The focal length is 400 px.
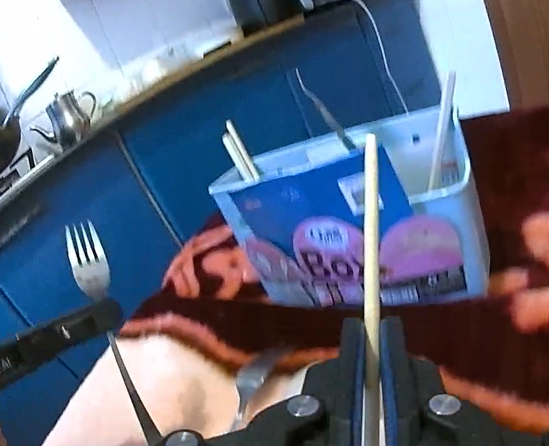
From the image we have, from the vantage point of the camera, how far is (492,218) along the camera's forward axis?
288 millimetres

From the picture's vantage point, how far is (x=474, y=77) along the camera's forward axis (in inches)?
53.54

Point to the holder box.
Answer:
(354, 225)

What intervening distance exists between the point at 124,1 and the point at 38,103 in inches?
17.81

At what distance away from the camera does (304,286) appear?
0.297m

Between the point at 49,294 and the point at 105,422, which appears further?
the point at 49,294

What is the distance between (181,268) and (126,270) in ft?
1.236

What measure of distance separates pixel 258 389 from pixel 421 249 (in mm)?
146

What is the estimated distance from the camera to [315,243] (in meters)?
0.261

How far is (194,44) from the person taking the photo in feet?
4.420

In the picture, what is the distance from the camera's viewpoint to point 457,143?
0.781 ft

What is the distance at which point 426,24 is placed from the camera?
1.361 metres

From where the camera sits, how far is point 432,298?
251mm

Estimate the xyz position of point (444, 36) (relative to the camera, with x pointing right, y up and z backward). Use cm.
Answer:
(64.1, 75.9, -134.2)

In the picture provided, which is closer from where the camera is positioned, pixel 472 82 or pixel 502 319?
pixel 502 319

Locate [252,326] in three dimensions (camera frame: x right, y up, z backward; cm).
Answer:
(-2.0, -8.5, -32.3)

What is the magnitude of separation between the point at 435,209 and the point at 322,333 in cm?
12.3

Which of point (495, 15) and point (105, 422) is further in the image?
point (495, 15)
